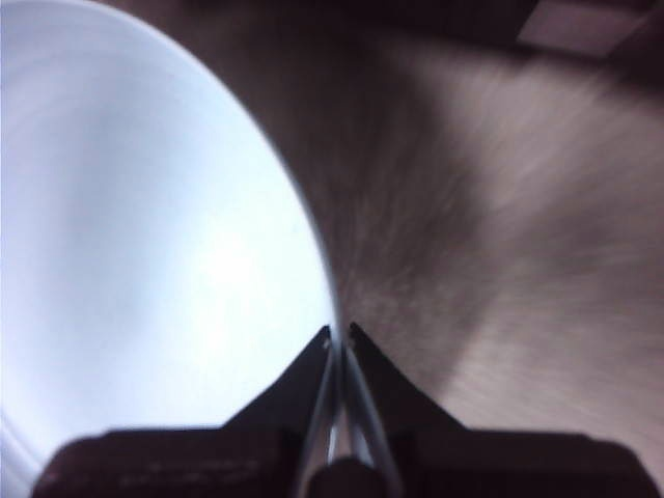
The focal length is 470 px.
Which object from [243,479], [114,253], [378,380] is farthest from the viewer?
[114,253]

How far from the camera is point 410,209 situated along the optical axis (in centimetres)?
17.7

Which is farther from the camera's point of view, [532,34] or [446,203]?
[446,203]

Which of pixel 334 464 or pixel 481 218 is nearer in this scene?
pixel 334 464

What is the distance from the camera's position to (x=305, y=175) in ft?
0.648

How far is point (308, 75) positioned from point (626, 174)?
0.403ft

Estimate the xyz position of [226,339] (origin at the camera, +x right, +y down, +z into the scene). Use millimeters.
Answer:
(-42, 34, 171)

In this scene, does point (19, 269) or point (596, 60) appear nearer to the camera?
point (596, 60)

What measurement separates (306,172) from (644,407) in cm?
14.5

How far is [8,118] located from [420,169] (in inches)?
6.07

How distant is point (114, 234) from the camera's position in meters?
0.186

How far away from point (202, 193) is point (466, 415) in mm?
124

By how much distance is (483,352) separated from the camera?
16.6cm

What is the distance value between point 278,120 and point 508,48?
0.317 ft

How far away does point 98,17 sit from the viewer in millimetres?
142

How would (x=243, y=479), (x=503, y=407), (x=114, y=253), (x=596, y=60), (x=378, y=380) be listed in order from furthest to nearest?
(x=114, y=253)
(x=503, y=407)
(x=596, y=60)
(x=378, y=380)
(x=243, y=479)

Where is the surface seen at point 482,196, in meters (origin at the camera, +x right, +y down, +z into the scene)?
(0.050, -0.018, 0.164)

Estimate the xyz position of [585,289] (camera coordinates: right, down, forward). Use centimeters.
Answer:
(7.9, 1.4, 15.1)

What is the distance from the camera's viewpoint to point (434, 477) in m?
0.053

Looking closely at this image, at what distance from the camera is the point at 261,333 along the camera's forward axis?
6.40 inches

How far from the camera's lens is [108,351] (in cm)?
19.2

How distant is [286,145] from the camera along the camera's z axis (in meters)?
0.202

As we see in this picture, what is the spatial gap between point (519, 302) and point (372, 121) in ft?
0.282
